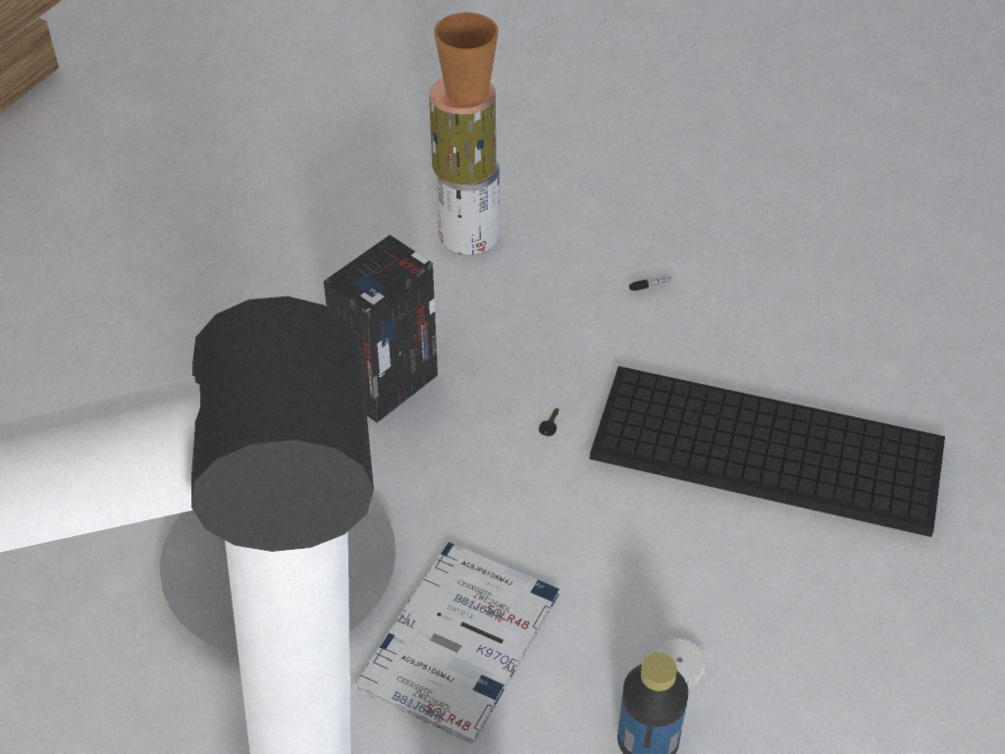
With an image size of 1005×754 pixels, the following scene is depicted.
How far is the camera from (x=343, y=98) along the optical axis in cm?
199.0

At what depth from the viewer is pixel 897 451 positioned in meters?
1.57

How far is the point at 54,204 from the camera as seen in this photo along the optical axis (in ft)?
6.06

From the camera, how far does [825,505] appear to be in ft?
5.00

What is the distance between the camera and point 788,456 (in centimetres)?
156.1

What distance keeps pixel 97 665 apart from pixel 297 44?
99.3 cm

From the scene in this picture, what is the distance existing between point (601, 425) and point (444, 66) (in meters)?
0.42

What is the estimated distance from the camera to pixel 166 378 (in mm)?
1655

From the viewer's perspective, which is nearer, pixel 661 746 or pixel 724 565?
pixel 661 746

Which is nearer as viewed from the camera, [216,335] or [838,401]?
[216,335]

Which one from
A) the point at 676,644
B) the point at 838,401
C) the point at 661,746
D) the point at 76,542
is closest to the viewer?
the point at 661,746

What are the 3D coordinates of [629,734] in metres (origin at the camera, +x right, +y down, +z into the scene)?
(0.113, 0.317, 1.317)

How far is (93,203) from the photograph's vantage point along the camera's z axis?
72.78 inches

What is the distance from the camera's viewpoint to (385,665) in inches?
55.13

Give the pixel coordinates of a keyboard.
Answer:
[771, 450]

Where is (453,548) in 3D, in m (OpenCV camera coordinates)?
(-0.049, 0.172, 1.490)

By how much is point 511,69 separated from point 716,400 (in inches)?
25.66

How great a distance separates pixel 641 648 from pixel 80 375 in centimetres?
69.7

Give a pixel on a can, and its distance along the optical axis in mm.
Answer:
(469,215), 1735 mm
